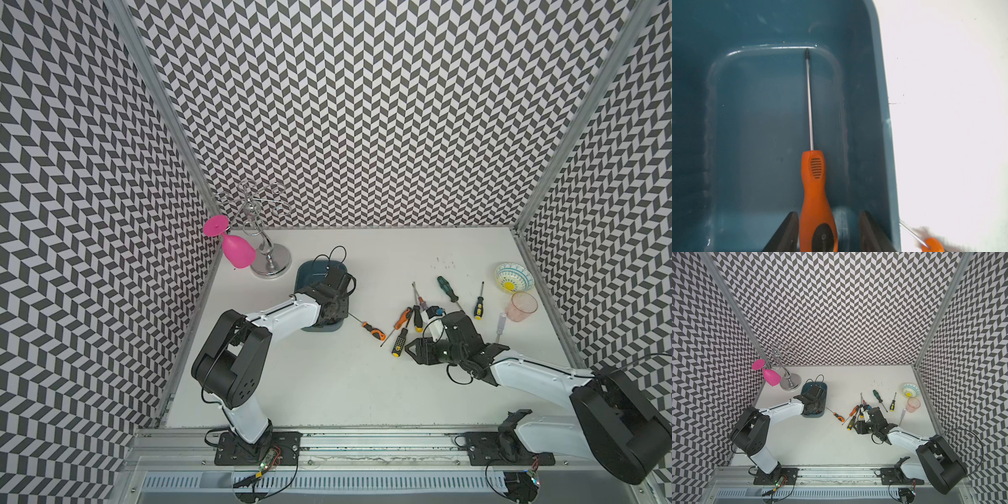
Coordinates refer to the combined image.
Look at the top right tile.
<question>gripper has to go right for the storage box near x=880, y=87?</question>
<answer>Yes.</answer>
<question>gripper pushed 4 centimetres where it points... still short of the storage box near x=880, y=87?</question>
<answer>No.</answer>
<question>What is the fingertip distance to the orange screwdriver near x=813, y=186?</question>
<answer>About 1.9 centimetres.</answer>
